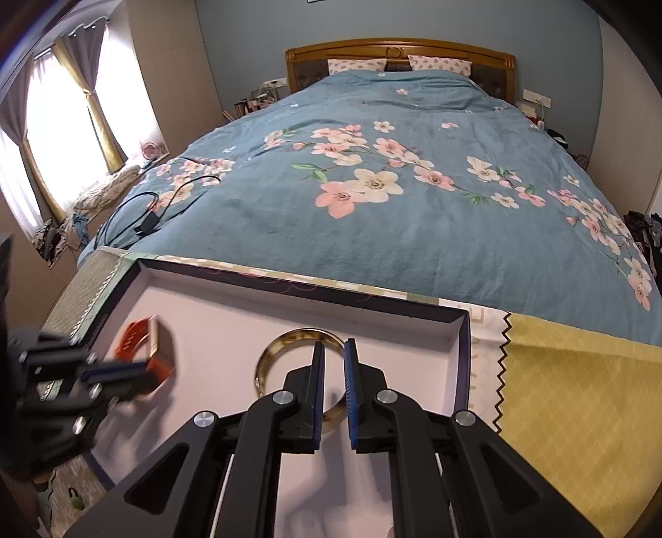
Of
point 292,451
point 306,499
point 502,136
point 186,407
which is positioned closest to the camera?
point 292,451

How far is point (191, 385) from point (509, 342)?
0.22m

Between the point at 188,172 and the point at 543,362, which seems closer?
the point at 543,362

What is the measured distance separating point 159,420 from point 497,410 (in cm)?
22.4

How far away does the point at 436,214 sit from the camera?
1.110 ft

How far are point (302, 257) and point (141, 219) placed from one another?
0.55 m

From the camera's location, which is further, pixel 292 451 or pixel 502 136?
pixel 502 136

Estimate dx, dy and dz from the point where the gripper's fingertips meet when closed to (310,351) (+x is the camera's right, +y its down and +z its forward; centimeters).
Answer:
(-1.5, 0.4, 2.8)

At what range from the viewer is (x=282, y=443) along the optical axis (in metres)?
0.06

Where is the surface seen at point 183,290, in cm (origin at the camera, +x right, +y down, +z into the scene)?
(-13.8, 0.3, 20.6)

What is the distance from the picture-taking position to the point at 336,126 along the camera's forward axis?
57.9 centimetres

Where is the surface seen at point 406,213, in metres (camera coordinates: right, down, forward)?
(0.107, -0.105, 0.344)

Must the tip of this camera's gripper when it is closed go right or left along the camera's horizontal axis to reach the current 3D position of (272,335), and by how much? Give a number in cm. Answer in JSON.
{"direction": "left", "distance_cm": 4.2}

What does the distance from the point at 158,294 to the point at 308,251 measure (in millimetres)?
201

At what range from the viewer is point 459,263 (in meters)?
0.28

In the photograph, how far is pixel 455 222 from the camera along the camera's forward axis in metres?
0.33

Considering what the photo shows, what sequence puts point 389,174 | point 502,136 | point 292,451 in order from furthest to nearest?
point 502,136 > point 389,174 > point 292,451

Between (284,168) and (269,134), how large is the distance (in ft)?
1.31

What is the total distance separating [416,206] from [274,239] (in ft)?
0.71

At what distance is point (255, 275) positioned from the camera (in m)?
0.17

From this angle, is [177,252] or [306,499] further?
[177,252]

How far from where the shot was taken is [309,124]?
61.8cm

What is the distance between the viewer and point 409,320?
0.15 metres

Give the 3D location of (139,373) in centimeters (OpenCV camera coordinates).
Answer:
(-12.5, 5.6, 12.2)

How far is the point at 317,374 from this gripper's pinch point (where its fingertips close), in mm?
39

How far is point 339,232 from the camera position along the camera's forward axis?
339 mm

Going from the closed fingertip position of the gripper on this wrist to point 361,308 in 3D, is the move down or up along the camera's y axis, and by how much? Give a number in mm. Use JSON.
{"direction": "up", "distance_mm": 23}
